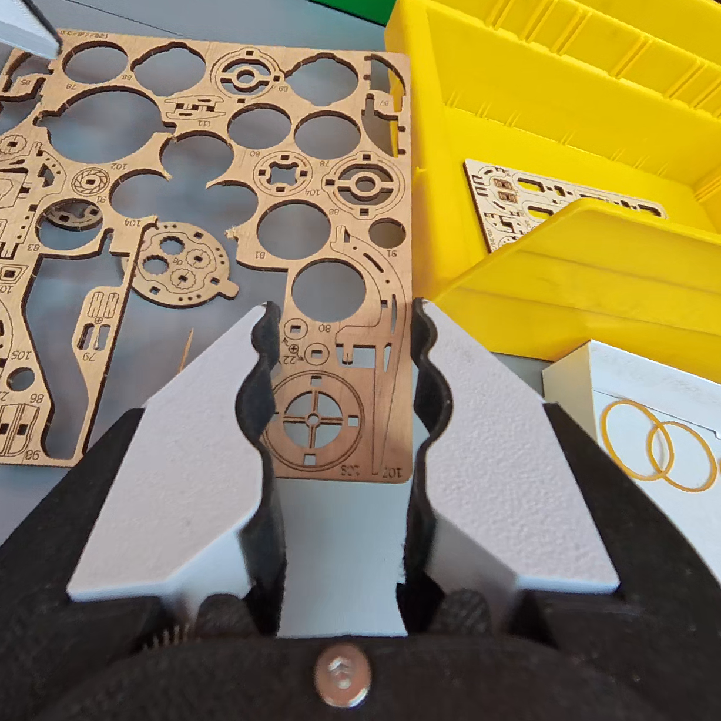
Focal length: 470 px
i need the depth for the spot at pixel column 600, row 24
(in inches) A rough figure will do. 11 in
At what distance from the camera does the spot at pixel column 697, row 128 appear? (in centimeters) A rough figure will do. 34 cm
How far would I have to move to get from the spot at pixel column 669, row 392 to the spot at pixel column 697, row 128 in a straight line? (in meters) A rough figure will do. 0.23 m
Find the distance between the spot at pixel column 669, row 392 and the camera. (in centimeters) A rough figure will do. 24 cm
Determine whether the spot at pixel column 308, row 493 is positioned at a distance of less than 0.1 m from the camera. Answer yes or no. no
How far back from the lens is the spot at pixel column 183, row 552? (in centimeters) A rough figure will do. 7 cm
